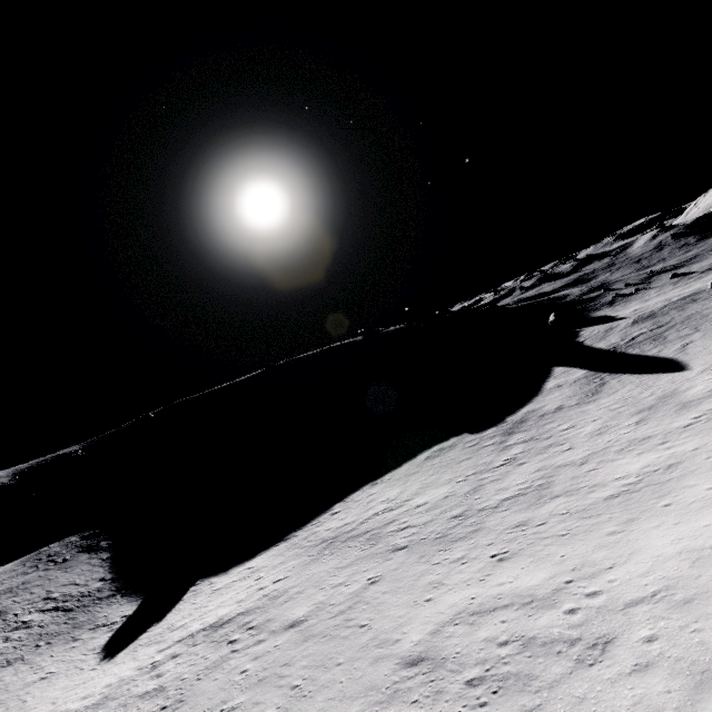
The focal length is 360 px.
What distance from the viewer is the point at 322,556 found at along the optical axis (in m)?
24.8

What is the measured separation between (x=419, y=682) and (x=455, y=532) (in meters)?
9.23

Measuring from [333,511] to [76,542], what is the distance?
3980 cm

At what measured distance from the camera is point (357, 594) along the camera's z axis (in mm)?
17391

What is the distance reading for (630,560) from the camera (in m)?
11.9

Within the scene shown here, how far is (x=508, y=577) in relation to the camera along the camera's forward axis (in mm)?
13758

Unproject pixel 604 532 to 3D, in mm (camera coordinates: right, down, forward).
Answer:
(9789, 6942, 14016)

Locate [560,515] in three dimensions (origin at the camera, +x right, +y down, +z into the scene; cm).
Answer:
(955, 747, 1666)

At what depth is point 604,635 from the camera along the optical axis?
9617 millimetres

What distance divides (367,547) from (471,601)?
1020 cm

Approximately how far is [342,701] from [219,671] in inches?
326

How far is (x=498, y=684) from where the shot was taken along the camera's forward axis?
9602 mm

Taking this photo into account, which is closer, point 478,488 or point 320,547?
point 478,488

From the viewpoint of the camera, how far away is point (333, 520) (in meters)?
32.0

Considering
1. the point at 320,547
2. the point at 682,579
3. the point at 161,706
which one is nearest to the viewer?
the point at 682,579

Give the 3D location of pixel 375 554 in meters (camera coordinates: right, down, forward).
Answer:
(1.15, 11.71, 20.98)

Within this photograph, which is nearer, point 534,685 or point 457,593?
point 534,685

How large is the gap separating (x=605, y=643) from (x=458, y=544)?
29.1 ft

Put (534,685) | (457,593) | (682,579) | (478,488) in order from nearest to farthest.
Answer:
(534,685) → (682,579) → (457,593) → (478,488)

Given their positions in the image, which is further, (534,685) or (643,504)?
(643,504)

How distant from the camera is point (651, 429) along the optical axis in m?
21.6

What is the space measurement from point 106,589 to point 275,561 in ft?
68.6

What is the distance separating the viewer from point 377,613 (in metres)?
15.1
